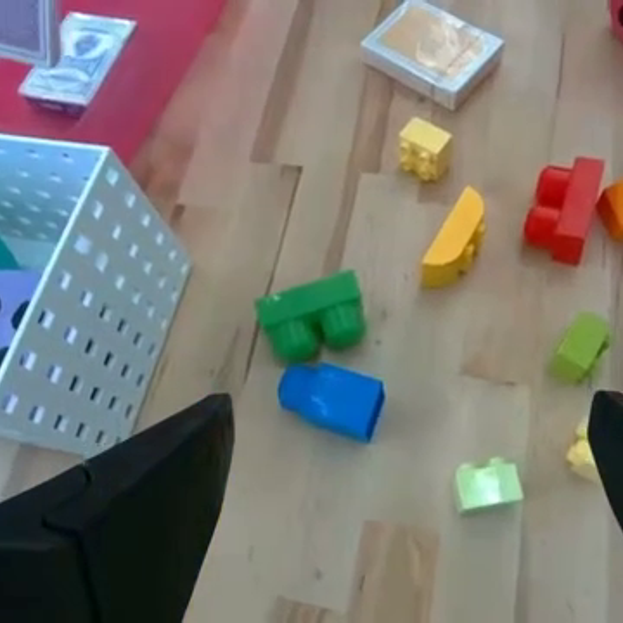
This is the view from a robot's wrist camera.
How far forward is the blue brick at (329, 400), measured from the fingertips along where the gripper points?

18 cm from the fingertips.

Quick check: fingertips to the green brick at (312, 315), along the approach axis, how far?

Looks like 22 cm.

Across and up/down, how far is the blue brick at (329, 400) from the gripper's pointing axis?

The in-plane displacement from the gripper axis to the blue brick at (329, 400) amounts to 3 cm to the left and 10 cm down.

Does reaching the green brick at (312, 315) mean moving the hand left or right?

I'm going with left.

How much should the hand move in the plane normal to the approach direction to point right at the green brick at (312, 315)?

It's 4 cm to the left and 6 cm down in the gripper's frame.

